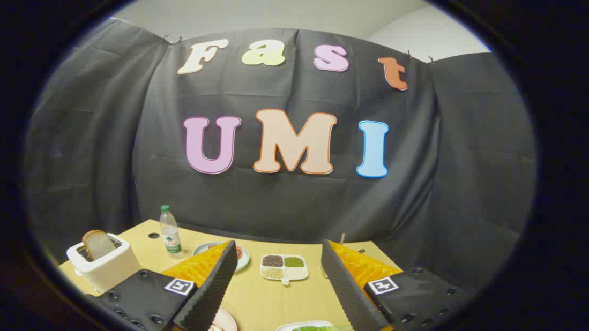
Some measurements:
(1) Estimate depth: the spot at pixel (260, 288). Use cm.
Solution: around 37.9 cm
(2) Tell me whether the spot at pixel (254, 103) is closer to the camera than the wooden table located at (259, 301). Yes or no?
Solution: no
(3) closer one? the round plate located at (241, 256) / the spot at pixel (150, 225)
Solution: the round plate located at (241, 256)
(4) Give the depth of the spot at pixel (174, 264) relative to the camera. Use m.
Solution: around 0.399 m
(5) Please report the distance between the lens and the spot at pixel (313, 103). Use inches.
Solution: around 31.1 in
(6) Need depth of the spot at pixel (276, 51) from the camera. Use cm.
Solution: around 76.2 cm
